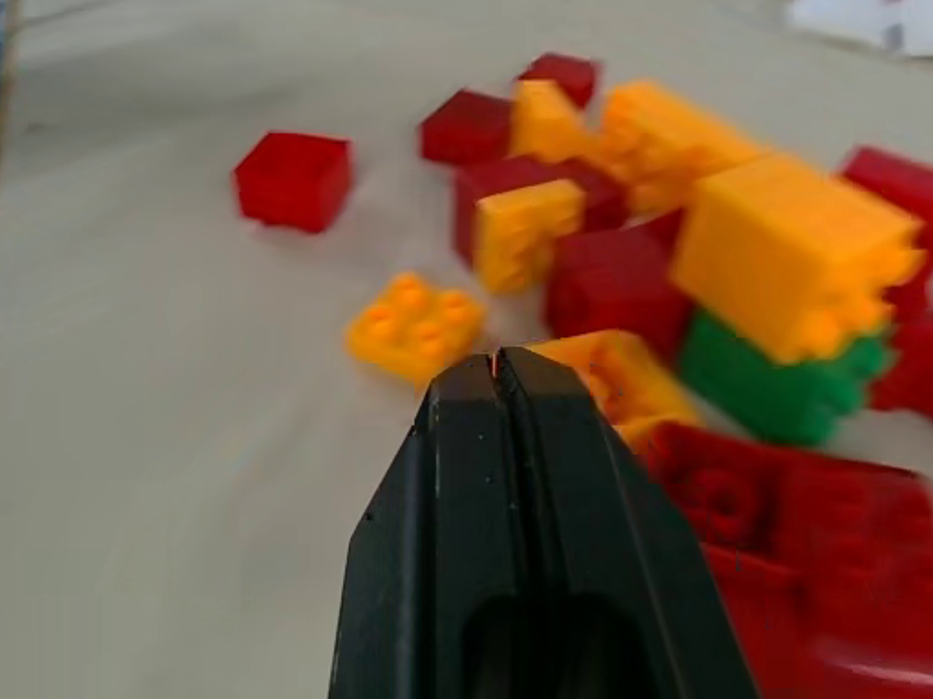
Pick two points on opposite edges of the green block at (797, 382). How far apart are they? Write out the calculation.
Physical span ≈ 4.6 cm
Endpoints: (682, 369), (867, 391)
Span in the image = sqrt((867 - 682)^2 + (391 - 369)^2) = 186 px
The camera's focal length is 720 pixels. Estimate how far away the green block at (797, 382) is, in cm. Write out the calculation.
Distance from the camera = focal length * physical span / span in the image = 720 * 4.6 / 186 = 17.8 cm
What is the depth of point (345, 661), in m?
0.059
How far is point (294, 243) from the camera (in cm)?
24.7
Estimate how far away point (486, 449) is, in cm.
6.9
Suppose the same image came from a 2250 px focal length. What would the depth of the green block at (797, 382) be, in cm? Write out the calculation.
Distance from the camera = focal length * physical span / span in the image = 2250 * 4.6 / 186 = 55.6 cm
